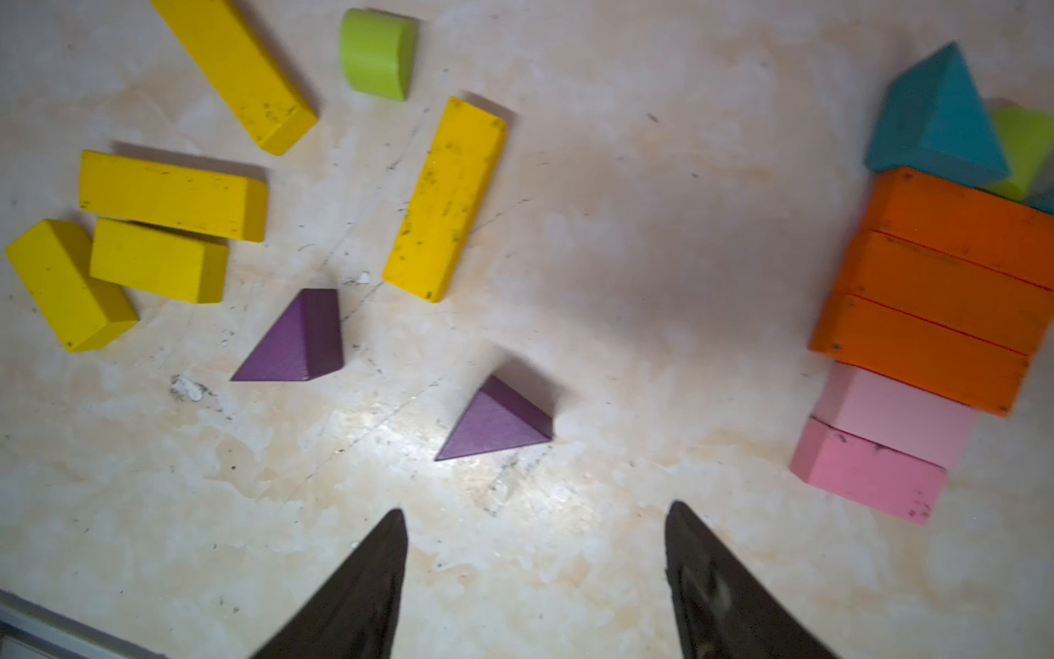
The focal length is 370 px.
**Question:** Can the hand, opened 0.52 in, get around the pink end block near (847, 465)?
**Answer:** No.

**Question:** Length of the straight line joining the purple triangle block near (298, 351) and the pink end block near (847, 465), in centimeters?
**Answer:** The estimated distance from the pink end block near (847, 465) to the purple triangle block near (298, 351) is 27.3 cm.

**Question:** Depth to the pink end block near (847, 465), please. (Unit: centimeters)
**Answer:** From where the picture was taken, the pink end block near (847, 465) is about 18.1 cm away.

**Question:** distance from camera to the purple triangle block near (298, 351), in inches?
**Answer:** In camera coordinates, the purple triangle block near (298, 351) has a depth of 7.0 in.

